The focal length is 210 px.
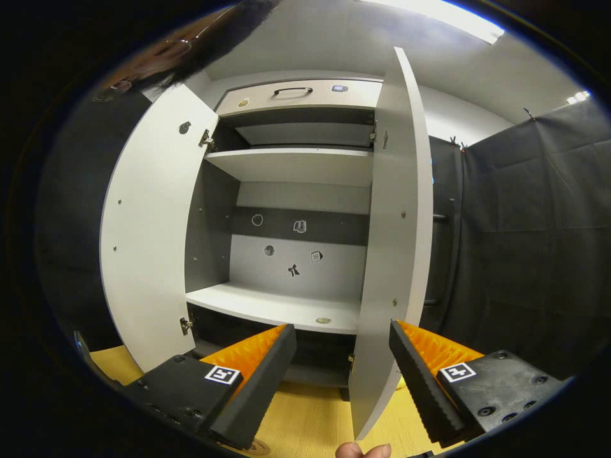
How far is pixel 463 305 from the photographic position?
793 mm

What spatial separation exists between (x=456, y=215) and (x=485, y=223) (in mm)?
211

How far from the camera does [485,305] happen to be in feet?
2.099

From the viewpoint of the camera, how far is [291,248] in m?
0.741

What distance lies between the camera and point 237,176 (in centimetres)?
71.8

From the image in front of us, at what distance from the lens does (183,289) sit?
1.541ft

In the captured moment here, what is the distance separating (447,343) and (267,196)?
762 mm

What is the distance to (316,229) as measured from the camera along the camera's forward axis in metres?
0.731

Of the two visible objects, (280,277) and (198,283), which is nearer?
(198,283)

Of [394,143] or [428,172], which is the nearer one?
[428,172]

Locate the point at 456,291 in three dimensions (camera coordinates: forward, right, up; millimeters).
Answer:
(878, 846, -408)

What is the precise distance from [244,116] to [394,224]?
0.581 m

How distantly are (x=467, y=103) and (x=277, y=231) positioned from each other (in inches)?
114.26

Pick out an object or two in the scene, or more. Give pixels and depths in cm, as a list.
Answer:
- handle (293, 89): 47.9 cm
- back panel (294, 254): 73.7 cm

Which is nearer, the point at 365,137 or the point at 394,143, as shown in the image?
the point at 394,143

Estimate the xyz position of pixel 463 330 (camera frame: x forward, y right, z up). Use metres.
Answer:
(0.725, 0.829, -0.638)

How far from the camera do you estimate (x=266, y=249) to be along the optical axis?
0.756 m

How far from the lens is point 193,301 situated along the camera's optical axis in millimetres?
470
